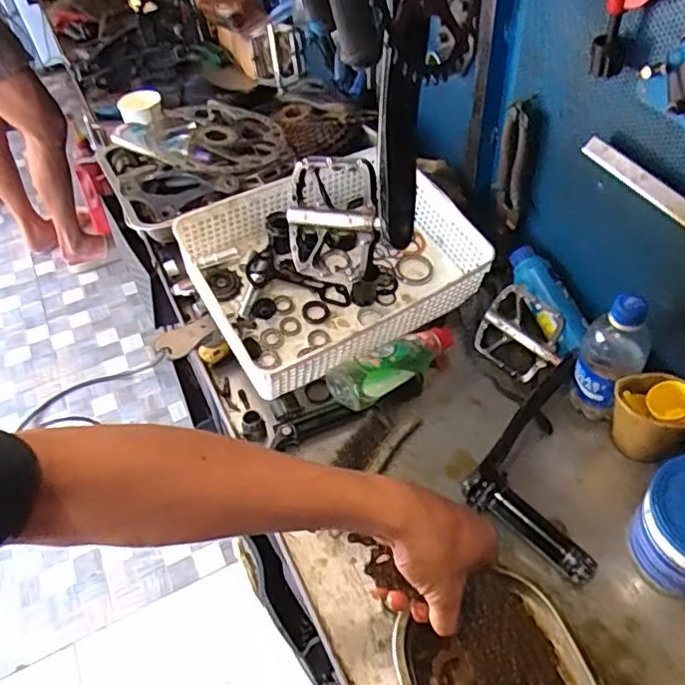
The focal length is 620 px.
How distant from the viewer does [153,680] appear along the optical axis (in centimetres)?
133.2

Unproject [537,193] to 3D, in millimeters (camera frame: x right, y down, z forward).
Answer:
(227, -173, 712)

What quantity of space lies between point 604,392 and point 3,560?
146.6 centimetres

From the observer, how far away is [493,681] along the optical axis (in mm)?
493

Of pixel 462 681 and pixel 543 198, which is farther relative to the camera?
pixel 543 198

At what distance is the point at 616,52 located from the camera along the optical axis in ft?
1.718

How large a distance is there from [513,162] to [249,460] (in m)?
0.492

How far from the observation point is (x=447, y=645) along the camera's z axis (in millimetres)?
530

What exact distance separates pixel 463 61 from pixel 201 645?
126.5cm

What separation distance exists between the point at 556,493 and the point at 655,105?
1.279 ft

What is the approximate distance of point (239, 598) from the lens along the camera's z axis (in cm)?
139.0

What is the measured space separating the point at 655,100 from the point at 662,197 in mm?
80

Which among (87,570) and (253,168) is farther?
(87,570)

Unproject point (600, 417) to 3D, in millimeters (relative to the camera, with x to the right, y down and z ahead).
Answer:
(285, 83, 678)

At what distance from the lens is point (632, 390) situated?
2.030ft

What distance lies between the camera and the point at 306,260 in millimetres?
543

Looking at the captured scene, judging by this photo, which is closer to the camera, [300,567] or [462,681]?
[462,681]

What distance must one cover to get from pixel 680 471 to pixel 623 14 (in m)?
0.389

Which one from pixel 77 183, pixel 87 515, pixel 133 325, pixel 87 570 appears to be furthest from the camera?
pixel 77 183

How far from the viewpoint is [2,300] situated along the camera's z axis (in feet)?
6.835

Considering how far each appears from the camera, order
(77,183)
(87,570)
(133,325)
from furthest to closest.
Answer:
1. (77,183)
2. (133,325)
3. (87,570)

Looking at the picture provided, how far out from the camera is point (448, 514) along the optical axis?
45.1 cm

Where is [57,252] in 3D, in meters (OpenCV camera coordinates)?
(-1.030, -0.325, 2.243)
